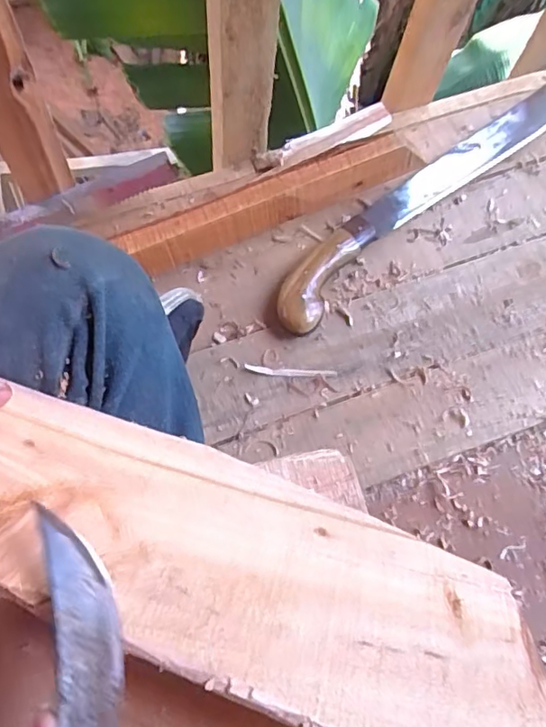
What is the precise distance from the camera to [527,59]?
0.697 metres

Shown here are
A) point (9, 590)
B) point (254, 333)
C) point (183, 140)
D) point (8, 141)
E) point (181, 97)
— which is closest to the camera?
point (9, 590)

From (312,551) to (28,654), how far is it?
14.9 cm

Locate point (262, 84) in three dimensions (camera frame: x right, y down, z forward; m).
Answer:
(-0.010, -0.260, 0.538)

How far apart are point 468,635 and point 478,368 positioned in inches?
12.97

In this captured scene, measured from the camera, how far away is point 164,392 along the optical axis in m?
0.347

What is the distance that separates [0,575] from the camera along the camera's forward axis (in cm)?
21.7

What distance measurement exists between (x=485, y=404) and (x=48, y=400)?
408 millimetres

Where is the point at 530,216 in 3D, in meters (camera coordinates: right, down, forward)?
(0.277, -0.158, 0.628)

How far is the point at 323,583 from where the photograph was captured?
0.275m

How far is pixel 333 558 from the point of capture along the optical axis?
0.290 m

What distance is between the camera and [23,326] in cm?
30.8

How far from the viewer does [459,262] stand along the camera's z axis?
60.1 cm

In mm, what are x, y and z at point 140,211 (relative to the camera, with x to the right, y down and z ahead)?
(-140, -160, 599)

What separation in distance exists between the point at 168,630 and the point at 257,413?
1.034 feet

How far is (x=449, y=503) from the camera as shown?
0.518 meters

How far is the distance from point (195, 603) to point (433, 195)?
0.506 m

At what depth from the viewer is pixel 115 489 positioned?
0.878 feet

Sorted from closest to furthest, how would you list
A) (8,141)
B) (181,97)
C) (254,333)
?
1. (8,141)
2. (254,333)
3. (181,97)

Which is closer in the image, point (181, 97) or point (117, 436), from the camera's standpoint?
point (117, 436)

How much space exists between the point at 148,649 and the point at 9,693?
0.101 meters

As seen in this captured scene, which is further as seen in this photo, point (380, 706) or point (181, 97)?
point (181, 97)
